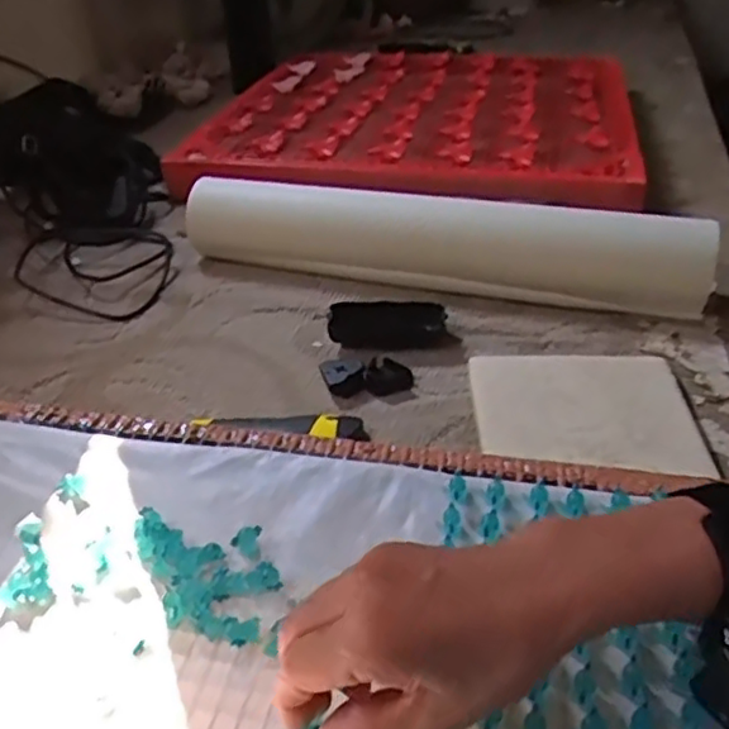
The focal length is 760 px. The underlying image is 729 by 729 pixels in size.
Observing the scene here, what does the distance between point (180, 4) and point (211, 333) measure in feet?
3.460

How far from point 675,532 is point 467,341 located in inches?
15.83

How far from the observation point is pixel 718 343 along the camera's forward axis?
2.235ft

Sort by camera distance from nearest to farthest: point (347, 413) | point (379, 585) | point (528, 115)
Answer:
point (379, 585), point (347, 413), point (528, 115)

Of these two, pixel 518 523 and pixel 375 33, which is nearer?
pixel 518 523

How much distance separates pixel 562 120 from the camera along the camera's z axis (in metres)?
1.095

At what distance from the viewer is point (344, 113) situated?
3.409 feet

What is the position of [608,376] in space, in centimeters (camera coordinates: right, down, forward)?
(20.5, 1.0, 63.7)

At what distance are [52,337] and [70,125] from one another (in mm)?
498

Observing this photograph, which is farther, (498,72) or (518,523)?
(498,72)

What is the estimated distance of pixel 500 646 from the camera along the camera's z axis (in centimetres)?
29.6

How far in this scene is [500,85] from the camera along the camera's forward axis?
1213 mm

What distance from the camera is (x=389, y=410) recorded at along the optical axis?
632 millimetres

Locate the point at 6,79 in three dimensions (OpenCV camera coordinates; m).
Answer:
(-0.547, -0.437, 1.158)

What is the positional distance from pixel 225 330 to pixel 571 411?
335mm

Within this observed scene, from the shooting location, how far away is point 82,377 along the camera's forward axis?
0.676 meters

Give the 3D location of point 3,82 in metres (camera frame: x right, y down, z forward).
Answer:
(-0.553, -0.431, 1.159)

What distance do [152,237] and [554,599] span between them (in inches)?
27.07

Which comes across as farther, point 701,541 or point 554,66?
point 554,66

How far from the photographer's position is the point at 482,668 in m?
0.295

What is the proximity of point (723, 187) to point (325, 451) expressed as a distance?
71.2cm

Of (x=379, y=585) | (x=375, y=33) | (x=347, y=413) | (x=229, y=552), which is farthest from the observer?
(x=375, y=33)

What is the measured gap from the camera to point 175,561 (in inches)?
17.00
